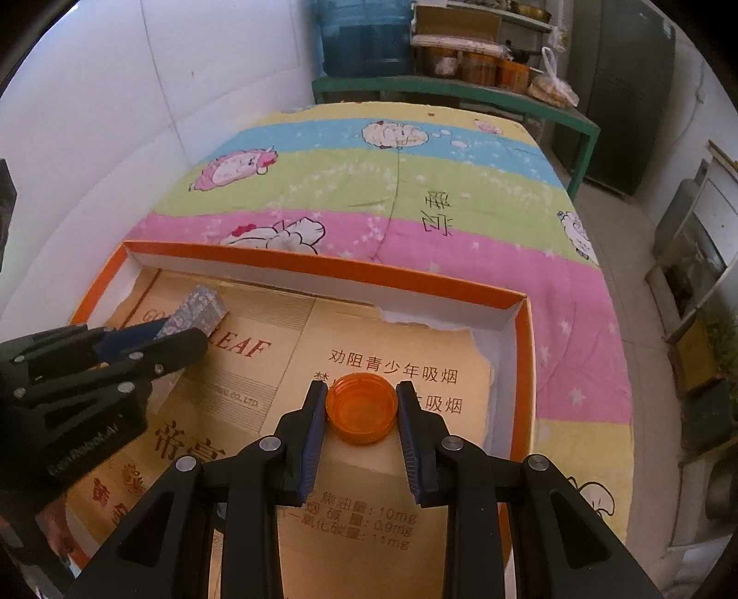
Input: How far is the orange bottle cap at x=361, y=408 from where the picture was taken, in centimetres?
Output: 11.9 cm
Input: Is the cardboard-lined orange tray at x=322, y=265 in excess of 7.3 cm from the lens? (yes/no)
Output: yes
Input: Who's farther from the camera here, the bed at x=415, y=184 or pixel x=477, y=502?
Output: the bed at x=415, y=184
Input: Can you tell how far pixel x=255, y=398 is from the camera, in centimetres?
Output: 13.0 cm
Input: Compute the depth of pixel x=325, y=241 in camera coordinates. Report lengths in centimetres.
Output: 19.3 cm
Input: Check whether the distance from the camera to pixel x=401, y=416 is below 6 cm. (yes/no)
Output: no
